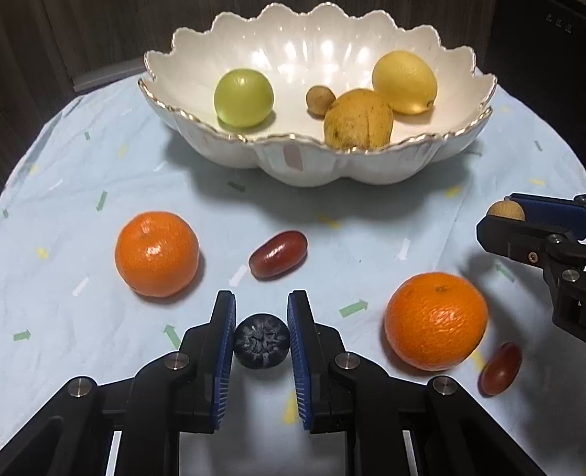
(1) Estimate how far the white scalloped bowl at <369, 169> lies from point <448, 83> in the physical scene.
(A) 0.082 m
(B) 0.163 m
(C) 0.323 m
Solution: (B)
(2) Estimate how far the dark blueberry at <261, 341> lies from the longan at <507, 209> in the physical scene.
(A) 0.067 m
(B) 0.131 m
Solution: (B)
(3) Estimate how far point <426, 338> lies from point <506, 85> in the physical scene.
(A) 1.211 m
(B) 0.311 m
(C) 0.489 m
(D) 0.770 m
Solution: (D)
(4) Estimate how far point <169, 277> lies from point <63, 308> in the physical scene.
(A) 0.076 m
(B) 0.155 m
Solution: (A)
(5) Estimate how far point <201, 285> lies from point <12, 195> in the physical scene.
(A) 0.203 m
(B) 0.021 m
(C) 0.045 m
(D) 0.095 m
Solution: (A)
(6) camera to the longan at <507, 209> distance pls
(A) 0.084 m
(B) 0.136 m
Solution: (B)
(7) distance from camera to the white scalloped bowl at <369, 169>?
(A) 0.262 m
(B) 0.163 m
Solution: (B)
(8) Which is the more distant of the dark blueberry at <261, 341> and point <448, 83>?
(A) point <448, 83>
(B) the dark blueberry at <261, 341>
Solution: (A)
